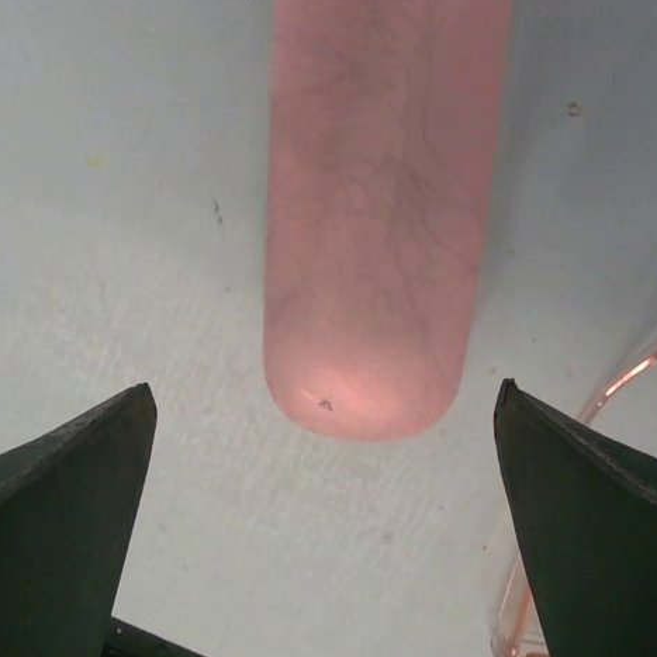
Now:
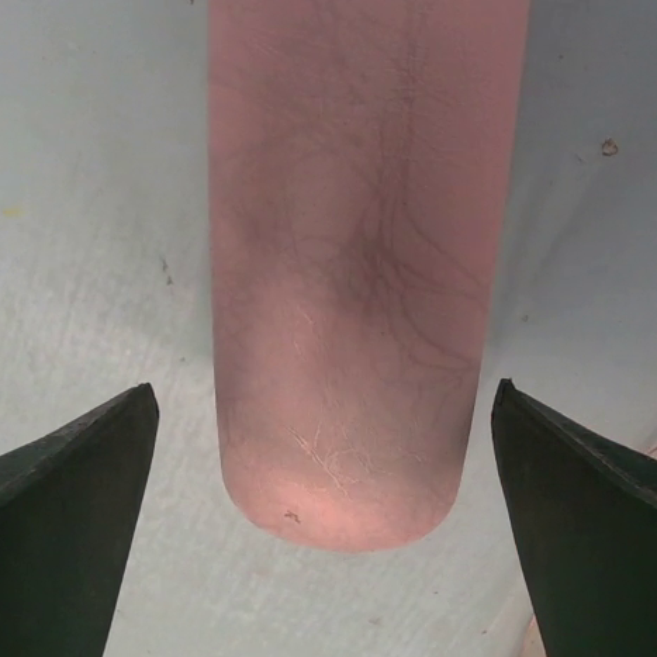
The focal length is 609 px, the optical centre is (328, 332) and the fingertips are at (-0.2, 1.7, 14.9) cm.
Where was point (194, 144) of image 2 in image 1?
[249, 107]
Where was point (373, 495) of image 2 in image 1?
[393, 379]
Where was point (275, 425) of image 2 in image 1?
[315, 318]
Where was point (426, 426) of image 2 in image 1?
[439, 316]
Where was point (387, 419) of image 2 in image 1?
[408, 309]
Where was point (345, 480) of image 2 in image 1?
[371, 366]
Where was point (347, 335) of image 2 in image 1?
[377, 239]
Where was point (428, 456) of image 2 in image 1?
[439, 341]
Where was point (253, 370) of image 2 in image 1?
[300, 272]
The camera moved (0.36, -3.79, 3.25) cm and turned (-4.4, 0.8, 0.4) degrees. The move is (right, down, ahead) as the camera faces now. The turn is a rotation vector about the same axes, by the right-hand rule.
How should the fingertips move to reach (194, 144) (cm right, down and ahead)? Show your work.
Same point in image 1: (249, 107)
Lens distortion: small
Corrected for the turn = (249, 107) rotated by (4.4, -0.8, -0.4) degrees = (236, 52)
Shift in y = 52 − 144 = -92 px
Pixels from centre = 52 − 332 = -280 px
Depth = (focal length × move down − pixels from centre × move ahead) ÷ shift = (609 × (-3.79) − (-280) × 3.25) ÷ (-92) = (-2308.11 − (-910)) ÷ (-92) = -1398.11 ÷ (-92) = 15.2 cm
Right of the camera = (x − centre x) × depth ÷ focal length = (194 − 328) × 15.2 ÷ 609 = -3.3 cm
Down from the camera = (y − centre y) × depth ÷ focal length = (144 − 332) × 15.2 ÷ 609 = -4.7 cm
From the fingertips = (right, down, depth) − fingertips = (-3.3, -4.7, 15.2) − (-0.2, 1.7, 14.9) = (-3.1, -6.4, 0.3) cm
Between the fingers? no
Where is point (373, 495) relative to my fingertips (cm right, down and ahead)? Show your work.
Same point in image 1: (393, 379)
Lens distortion: small
Corrected for the turn = (393, 379) rotated by (4.4, -0.8, -0.4) degrees = (384, 332)
Shift in y = 332 − 495 = -163 px
Pixels from centre = 332 − 332 = 0 px
Depth = (focal length × move down − pixels from centre × move ahead) ÷ shift = (609 × (-3.79) − 0 × 3.25) ÷ (-163) = (-2308.11 − 0) ÷ (-163) = -2308.11 ÷ (-163) = 14.2 cm
Right of the camera = (x − centre x) × depth ÷ focal length = (373 − 328) × 14.2 ÷ 609 = 1.0 cm
Down from the camera = (y − centre y) × depth ÷ focal length = (495 − 332) × 14.2 ÷ 609 = 3.8 cm
From the fingertips = (right, down, depth) − fingertips = (1.0, 3.8, 14.2) − (-0.2, 1.7, 14.9) = (1.2, 2.1, -0.7) cm
Between the fingers? yes
